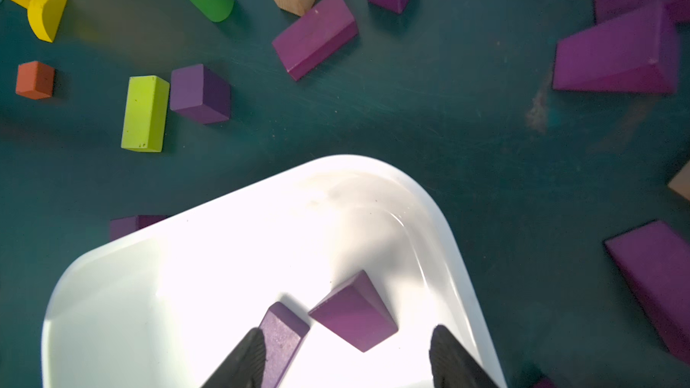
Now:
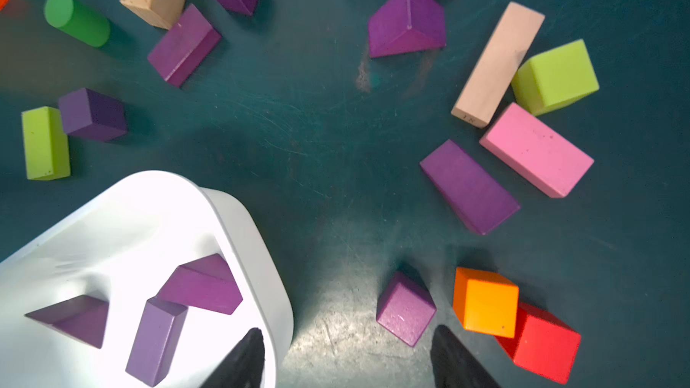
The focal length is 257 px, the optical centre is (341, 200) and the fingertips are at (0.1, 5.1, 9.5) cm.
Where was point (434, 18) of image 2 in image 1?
[669, 53]
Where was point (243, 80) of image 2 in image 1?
[374, 87]
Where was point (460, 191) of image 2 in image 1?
[682, 305]
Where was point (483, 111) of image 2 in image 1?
out of view
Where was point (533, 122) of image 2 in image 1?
out of view
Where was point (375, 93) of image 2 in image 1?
[552, 135]
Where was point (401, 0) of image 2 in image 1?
[641, 24]
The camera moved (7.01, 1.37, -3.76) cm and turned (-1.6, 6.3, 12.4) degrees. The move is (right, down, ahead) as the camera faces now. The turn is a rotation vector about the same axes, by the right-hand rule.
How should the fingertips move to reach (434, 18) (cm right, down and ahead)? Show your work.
Same point in image 1: (669, 53)
Lens distortion: small
Without the rotation = (669, 53) rotated by (1.6, -6.3, -12.4) degrees = (575, 3)
Shift in x = 575 − 434 = 141 px
Pixels from centre = 575 − 341 = 234 px
Depth = (focal length × move right − pixels from centre × move ahead) ÷ shift = (257 × 7.01 − 234 × (-3.76)) ÷ 141 = (1801.57 − (-879.84)) ÷ 141 = 2681.41 ÷ 141 = 19.0 cm
Right of the camera ≈ 6.9 cm
Down from the camera ≈ -12.5 cm
Offset = (right, down, depth) − fingertips = (6.9, -12.5, 19.0) − (0.1, 5.1, 9.5) = (6.8, -17.6, 9.5) cm
Between the fingers? no
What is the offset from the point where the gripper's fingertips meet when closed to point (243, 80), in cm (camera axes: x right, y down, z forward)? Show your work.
Same point in image 1: (374, 87)
Lens distortion: small
Without the rotation = (374, 87) rotated by (1.6, -6.3, -12.4) degrees = (320, 77)
Shift in x = 320 − 243 = 77 px
Pixels from centre = 320 − 341 = -21 px
Depth = (focal length × move right − pixels from centre × move ahead) ÷ shift = (257 × 7.01 − (-21) × (-3.76)) ÷ 77 = (1801.57 − 78.96) ÷ 77 = 1722.61 ÷ 77 = 22.4 cm
Right of the camera ≈ -8.5 cm
Down from the camera ≈ -9.7 cm
Offset = (right, down, depth) − fingertips = (-8.5, -9.7, 22.4) − (0.1, 5.1, 9.5) = (-8.6, -14.8, 12.9) cm
Between the fingers? no
